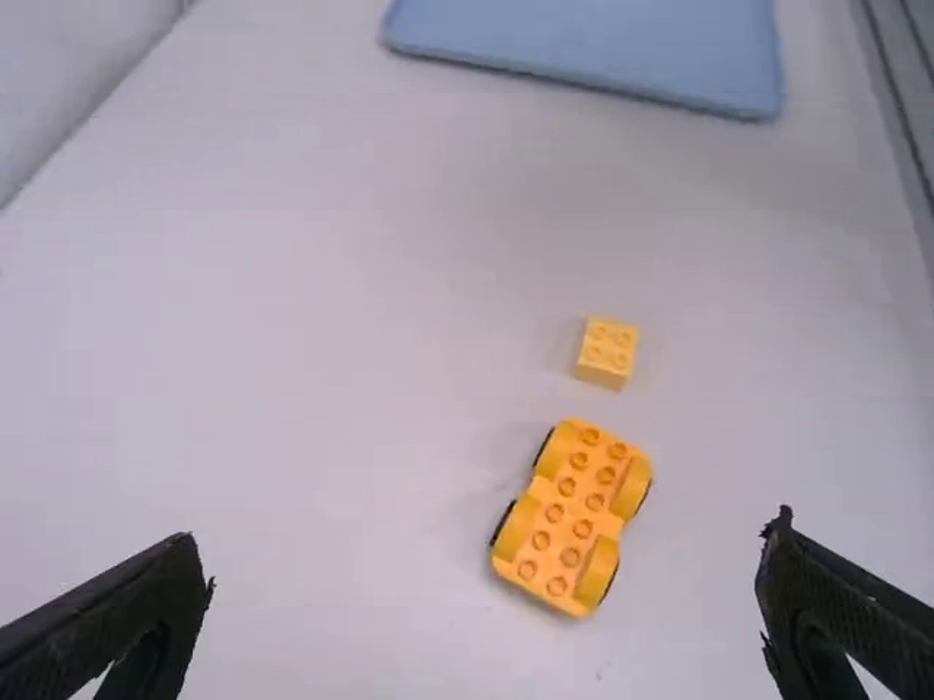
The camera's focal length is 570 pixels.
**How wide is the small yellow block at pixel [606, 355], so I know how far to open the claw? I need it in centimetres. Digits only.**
3.4

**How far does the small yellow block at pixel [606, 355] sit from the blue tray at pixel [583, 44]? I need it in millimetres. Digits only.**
359

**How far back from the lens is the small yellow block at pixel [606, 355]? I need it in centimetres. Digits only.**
34.3

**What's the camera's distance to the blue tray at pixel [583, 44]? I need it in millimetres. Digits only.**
542

